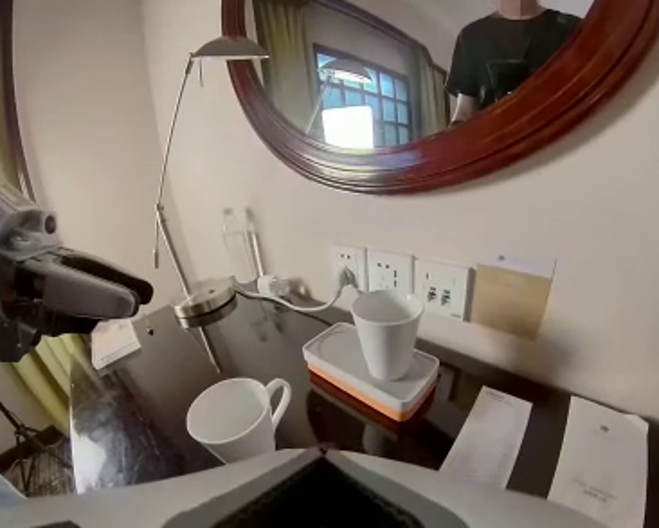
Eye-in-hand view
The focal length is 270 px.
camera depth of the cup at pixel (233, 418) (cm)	25.5
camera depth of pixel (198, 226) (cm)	107.0
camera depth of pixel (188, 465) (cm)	25.1
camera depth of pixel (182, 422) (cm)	31.7
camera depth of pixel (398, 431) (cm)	27.9
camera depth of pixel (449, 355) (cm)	39.9
